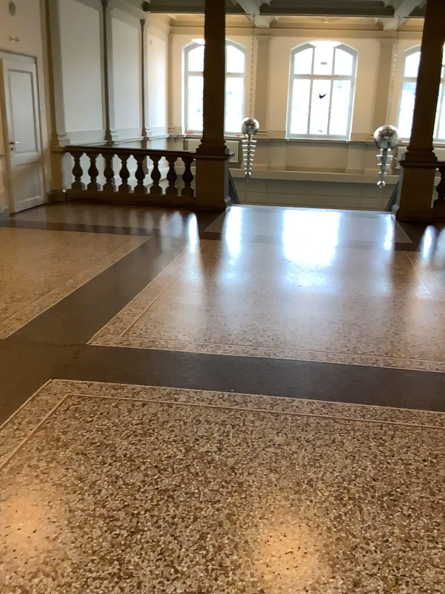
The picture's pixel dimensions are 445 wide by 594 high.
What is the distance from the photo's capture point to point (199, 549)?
7.12ft

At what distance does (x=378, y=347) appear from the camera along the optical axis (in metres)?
4.10

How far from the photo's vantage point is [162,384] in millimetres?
3538

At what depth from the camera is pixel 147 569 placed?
81.5 inches

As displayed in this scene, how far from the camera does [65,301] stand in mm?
4888

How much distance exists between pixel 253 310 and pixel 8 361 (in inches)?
74.5

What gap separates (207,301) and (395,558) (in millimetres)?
3077

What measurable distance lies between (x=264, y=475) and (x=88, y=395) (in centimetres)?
118

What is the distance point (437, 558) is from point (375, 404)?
1237 mm

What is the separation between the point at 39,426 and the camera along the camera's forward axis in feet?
9.84

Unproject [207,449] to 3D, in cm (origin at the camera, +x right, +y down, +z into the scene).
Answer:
(-7, 72, 283)

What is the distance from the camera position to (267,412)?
3.20 meters

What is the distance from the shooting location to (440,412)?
127 inches

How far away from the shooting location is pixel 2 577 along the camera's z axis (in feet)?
6.66

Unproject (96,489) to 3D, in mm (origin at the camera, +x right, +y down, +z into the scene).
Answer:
(-520, 797, 2504)

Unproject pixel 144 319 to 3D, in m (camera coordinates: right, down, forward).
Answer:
(-0.58, 0.17, 4.56)

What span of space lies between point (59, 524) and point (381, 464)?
1.41 metres

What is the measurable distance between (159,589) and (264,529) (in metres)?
0.48
